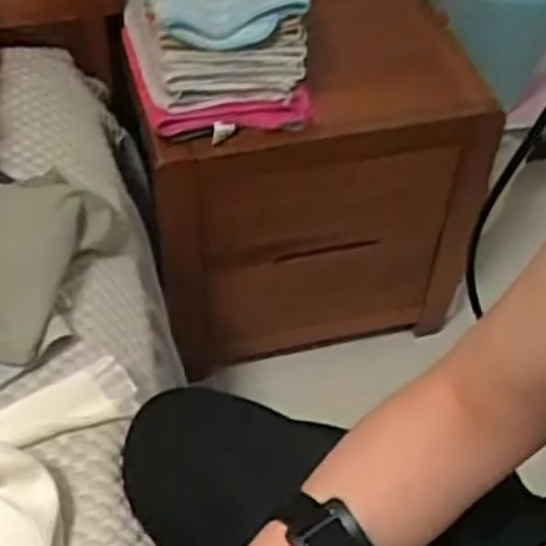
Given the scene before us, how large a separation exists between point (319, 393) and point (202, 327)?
0.902 ft

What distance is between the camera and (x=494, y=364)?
41.1 cm

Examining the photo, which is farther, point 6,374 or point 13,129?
point 13,129

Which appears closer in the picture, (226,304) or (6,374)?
(6,374)

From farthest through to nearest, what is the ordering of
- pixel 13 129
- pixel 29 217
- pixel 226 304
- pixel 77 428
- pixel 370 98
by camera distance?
pixel 226 304 > pixel 370 98 > pixel 13 129 > pixel 29 217 > pixel 77 428

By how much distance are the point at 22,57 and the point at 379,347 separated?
0.773 metres

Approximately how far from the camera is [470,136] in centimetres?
125.2

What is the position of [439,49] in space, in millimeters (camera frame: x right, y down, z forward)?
(263, -351, 1385)

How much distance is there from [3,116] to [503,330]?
84.0cm

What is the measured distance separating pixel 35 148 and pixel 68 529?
1.790ft

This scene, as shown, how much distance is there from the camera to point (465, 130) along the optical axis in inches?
48.85

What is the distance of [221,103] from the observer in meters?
1.136

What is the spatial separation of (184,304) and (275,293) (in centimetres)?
15.0

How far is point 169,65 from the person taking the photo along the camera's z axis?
1101 millimetres

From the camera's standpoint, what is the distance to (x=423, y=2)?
4.732 feet

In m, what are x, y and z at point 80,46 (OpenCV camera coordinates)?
(-0.305, -0.356, 1.388)

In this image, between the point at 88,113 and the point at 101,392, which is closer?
the point at 101,392

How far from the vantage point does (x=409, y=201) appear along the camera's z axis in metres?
1.318

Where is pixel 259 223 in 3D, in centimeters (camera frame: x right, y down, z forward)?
(-2.0, -7.2, 125.4)

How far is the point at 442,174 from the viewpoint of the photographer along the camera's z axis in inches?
51.21

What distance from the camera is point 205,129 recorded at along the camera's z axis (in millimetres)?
1146

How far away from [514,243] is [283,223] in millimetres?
760

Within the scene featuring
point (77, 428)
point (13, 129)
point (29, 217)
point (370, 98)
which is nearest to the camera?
point (77, 428)
